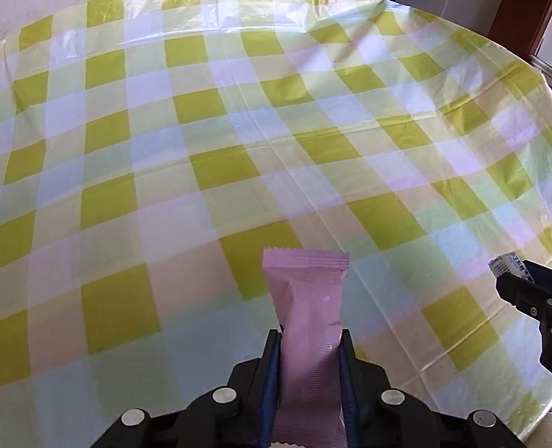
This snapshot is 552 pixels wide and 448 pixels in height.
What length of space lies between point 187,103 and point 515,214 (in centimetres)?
42.0

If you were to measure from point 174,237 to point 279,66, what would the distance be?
29.8 centimetres

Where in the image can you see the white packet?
[506, 264]

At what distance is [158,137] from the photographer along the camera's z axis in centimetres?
30.2

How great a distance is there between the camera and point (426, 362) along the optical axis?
16.9cm

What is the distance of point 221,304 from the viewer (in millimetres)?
189

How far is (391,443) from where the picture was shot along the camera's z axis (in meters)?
0.053

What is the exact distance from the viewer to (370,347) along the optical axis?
0.175m

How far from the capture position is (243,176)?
273mm

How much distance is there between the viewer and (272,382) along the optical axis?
8.3cm

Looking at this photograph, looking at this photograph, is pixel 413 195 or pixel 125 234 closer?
pixel 125 234

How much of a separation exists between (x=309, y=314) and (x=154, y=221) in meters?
0.172

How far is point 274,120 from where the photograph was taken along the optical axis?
1.106ft

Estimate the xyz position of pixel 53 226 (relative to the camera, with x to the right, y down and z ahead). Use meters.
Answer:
(-0.207, -0.007, 0.223)

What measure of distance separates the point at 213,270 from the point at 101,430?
0.442 ft

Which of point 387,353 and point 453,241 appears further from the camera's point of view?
point 453,241

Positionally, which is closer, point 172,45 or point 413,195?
point 413,195

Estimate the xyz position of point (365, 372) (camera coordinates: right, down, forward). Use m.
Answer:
(0.027, 0.045, 0.080)

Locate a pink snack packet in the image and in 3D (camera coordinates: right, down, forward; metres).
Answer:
(308, 331), at (0.011, 0.039, 0.103)
